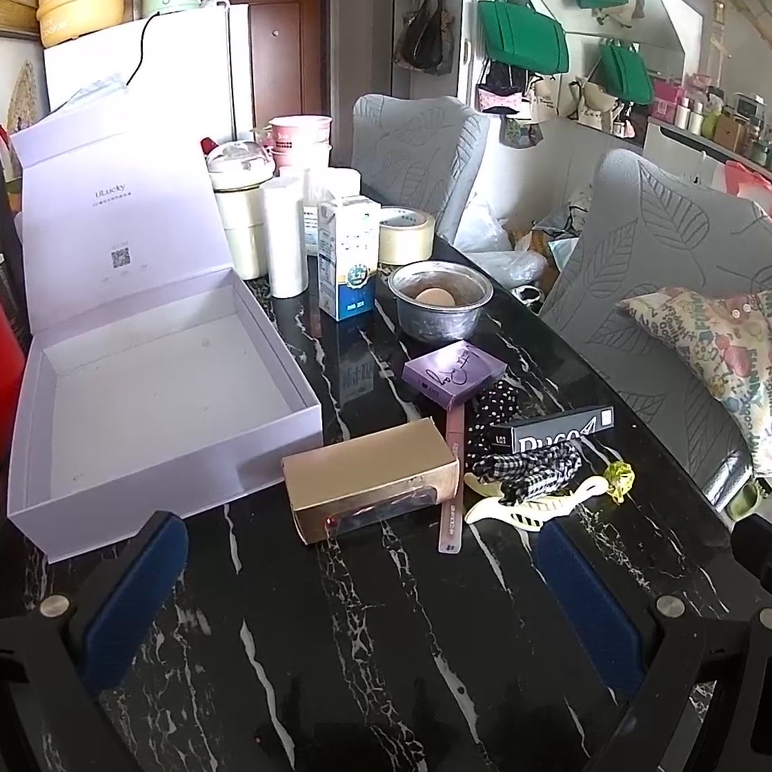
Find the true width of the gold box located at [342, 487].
0.053 m.

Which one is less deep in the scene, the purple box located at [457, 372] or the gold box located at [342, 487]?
The gold box.

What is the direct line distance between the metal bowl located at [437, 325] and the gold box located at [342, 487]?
0.195 m.

